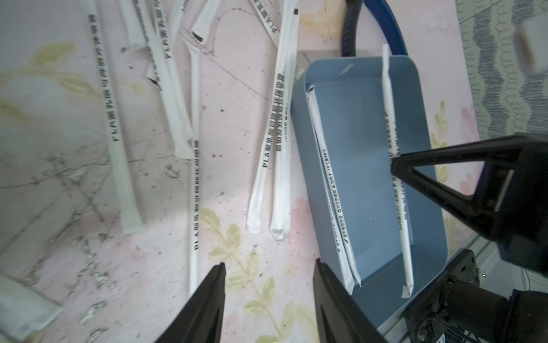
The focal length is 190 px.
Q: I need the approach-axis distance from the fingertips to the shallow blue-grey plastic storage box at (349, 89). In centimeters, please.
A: about 20.7 centimeters
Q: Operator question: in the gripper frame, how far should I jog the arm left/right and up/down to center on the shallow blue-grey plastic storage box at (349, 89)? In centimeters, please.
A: 10.3 centimeters to the right / 6.0 centimeters up
